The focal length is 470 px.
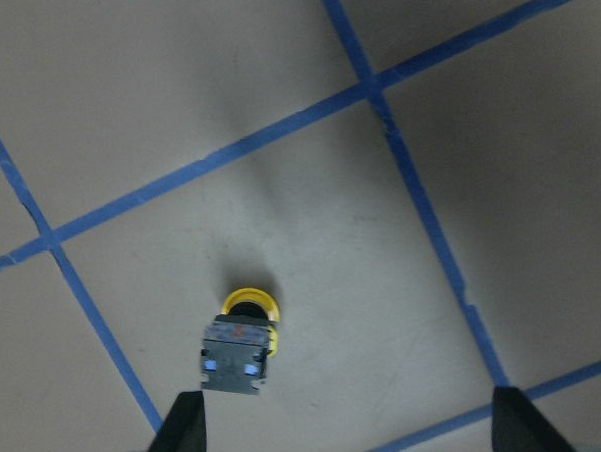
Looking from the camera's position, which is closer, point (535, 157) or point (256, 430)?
point (535, 157)

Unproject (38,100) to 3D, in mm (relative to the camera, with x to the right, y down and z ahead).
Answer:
(-169, -81, 308)

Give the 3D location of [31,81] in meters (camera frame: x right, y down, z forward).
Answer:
(-0.173, -0.093, 0.306)

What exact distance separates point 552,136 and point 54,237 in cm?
33.5

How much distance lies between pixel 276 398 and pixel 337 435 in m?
0.05

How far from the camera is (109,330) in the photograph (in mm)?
336

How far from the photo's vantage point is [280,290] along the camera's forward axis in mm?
325

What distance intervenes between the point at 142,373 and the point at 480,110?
293 millimetres

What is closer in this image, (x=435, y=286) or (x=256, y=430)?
(x=435, y=286)

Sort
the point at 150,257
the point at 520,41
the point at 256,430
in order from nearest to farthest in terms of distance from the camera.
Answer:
the point at 520,41 → the point at 150,257 → the point at 256,430

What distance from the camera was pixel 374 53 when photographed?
0.961 feet

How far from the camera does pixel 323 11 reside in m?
0.29

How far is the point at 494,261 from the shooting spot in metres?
0.31

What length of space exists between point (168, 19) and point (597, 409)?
39.2cm

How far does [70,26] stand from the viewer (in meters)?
0.30

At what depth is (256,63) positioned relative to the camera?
29.7 cm

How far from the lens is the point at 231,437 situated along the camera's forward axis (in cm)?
34.8

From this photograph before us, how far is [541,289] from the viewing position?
1.036ft

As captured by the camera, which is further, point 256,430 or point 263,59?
point 256,430

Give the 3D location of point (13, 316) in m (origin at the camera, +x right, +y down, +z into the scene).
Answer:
(-0.203, 0.064, 0.338)

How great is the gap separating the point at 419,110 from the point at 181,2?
16.2 centimetres

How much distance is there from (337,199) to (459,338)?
0.13 metres

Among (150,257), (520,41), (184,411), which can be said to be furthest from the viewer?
(150,257)
